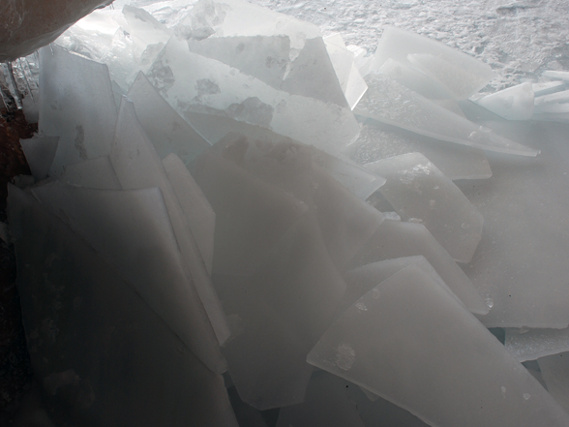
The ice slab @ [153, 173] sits 1.04 m from the camera.
